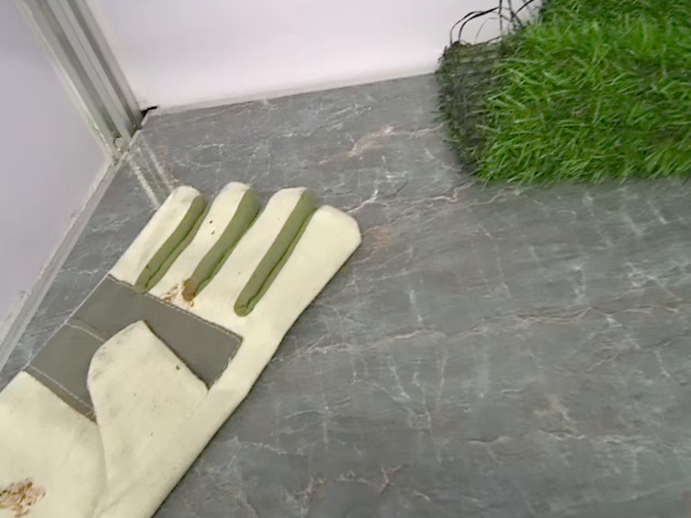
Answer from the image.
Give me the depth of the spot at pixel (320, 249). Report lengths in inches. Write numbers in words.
thirteen inches
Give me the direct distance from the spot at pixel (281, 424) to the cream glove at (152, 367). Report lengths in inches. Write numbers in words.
three inches
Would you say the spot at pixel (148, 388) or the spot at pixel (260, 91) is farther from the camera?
the spot at pixel (260, 91)
